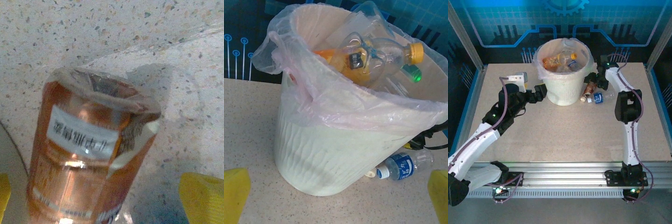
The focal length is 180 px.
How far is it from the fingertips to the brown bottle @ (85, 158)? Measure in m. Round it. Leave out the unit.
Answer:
0.03
